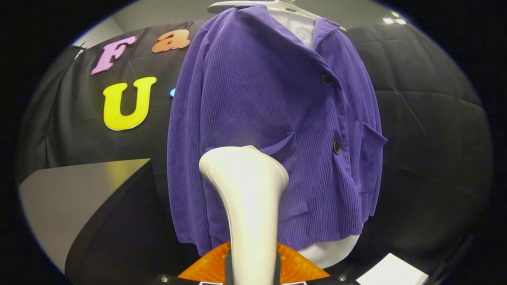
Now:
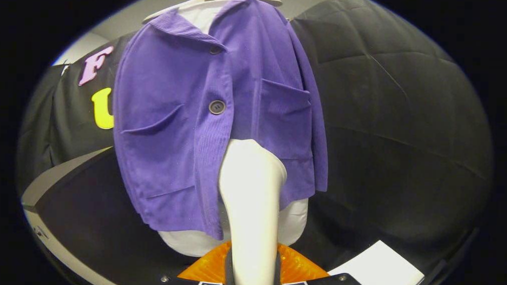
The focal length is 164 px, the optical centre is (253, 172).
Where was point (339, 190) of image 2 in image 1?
hidden
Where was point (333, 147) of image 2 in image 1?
hidden
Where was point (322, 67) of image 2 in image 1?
hidden
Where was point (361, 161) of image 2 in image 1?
hidden
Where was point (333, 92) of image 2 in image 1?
hidden
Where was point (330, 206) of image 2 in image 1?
hidden
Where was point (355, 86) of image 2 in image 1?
hidden
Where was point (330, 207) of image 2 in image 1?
hidden
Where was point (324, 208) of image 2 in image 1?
hidden
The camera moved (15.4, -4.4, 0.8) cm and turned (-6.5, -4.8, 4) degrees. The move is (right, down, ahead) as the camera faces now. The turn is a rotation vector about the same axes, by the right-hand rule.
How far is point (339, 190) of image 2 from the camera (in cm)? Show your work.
In image 1: hidden, so can't triangulate
Depth by eye ≈ 65.8 cm
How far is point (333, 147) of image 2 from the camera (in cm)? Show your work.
In image 1: hidden, so can't triangulate
Depth by eye ≈ 67.1 cm
